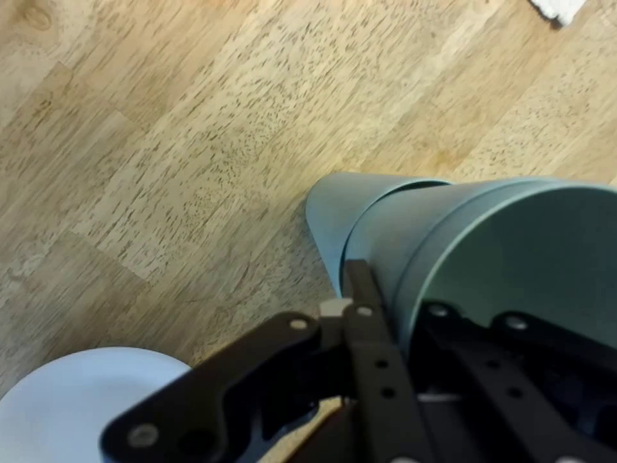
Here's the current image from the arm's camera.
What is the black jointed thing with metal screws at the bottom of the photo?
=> It is the gripper holding the camera's target object.
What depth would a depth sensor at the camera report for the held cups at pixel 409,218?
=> 6.0 in
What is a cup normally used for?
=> A cup is normally used for holding drinks.
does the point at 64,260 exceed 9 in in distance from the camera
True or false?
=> true
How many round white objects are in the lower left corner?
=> There is one round white object there.
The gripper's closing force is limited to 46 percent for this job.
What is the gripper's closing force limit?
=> 46 percent
